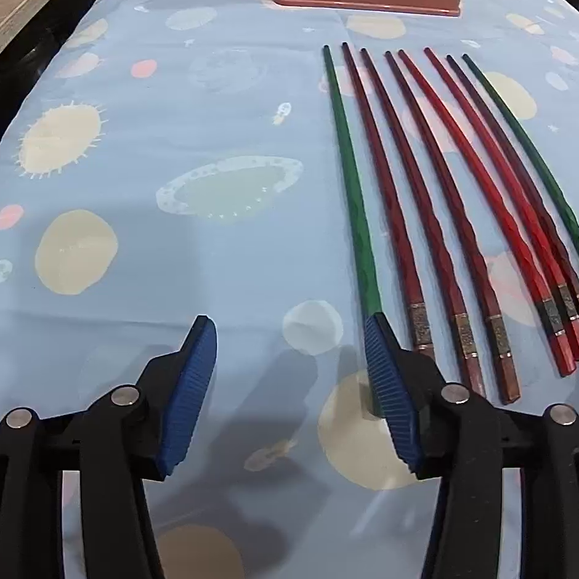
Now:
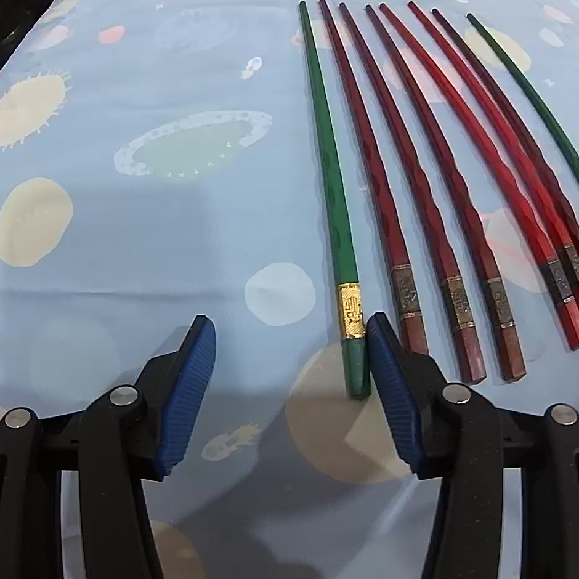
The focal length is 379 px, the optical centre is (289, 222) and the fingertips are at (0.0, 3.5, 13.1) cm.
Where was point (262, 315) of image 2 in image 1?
[297, 346]
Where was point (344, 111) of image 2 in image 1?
[367, 160]
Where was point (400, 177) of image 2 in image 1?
[416, 223]
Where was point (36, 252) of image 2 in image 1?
[81, 281]
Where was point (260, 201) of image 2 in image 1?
[295, 244]
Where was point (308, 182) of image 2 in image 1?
[337, 228]
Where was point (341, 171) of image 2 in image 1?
[367, 219]
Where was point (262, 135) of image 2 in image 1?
[294, 182]
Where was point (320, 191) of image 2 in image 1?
[348, 236]
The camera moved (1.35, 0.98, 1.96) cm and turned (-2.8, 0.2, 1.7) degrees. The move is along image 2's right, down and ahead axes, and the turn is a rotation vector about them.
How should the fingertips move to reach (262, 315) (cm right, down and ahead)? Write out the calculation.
In image 1: (297, 346)
Lens distortion: small
Without the rotation = (297, 346) rotated by (2.8, -0.2, -1.7) degrees = (299, 326)
Disparity in x = 299 - 262 = 37 px
Pixels from centre = 299 - 289 = 10 px
Depth = (focal length * move right - pixels from centre * move ahead) / disparity = (379 * 1.35 - 10 * 1.96) / 37 = (511.65 - 19.6) / 37 = 492.05 / 37 = 13.3 cm
Right of the camera = (x - centre x) * depth / focal length = (262 - 289) * 13.3 / 379 = -0.9 cm
Down from the camera = (y - centre y) * depth / focal length = (315 - 222) * 13.3 / 379 = 3.3 cm
Offset = (right, down, depth) - fingertips = (-0.9, 3.3, 13.3) - (0.0, 3.5, 13.1) = (-0.9, -0.2, 0.2) cm
Between the fingers? yes
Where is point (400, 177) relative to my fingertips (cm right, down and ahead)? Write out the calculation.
In image 1: (416, 223)
Lens distortion: too large to triangulate
Depth ~ 15.9 cm
Right of the camera ~ 4.8 cm
Down from the camera ~ -2.0 cm
Offset = (right, down, depth) - fingertips = (4.8, -2.0, 15.9) - (0.0, 3.5, 13.1) = (4.8, -5.5, 2.8) cm
Between the fingers? no
